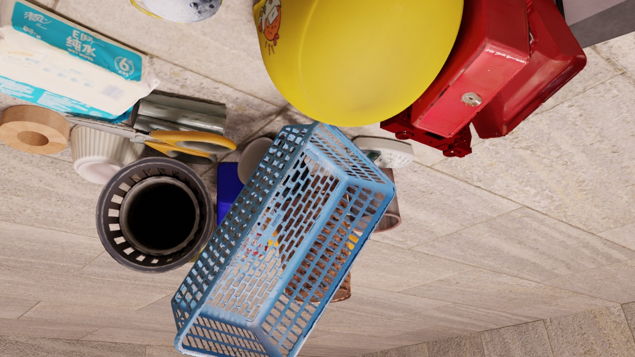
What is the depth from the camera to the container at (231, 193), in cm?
90.7
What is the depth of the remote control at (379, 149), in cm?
84.2
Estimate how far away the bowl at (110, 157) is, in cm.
78.2
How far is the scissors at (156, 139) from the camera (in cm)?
67.1
